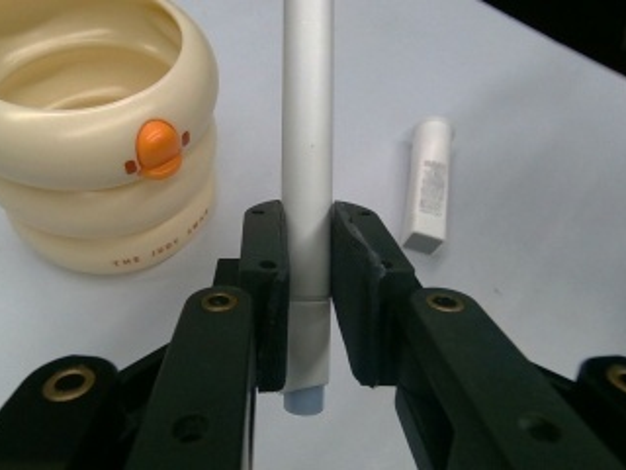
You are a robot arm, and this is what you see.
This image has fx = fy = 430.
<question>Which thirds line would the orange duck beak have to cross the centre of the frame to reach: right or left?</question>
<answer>right</answer>
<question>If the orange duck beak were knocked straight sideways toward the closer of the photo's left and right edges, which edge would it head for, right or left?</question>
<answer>left</answer>
